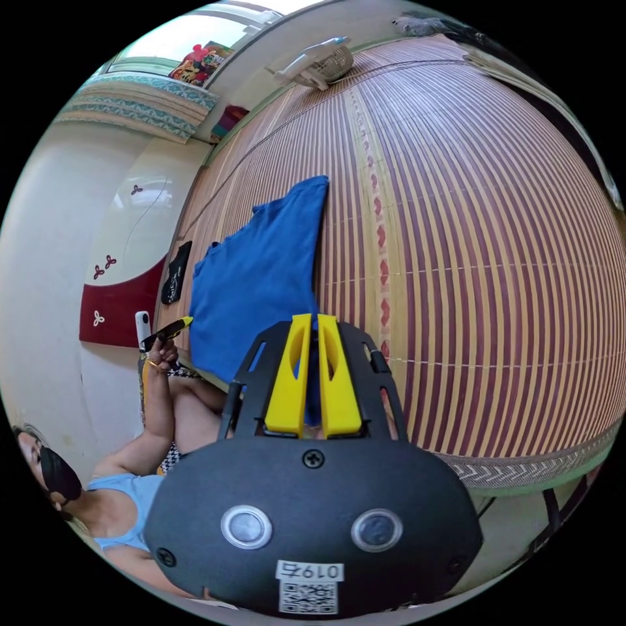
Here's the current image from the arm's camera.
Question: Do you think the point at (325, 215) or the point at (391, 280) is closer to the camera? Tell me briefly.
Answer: Going with the point at (391, 280).

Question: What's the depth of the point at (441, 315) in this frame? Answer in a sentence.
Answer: Its depth is about 16.6 cm.

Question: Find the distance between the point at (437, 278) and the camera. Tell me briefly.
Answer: 17.1 cm or so.

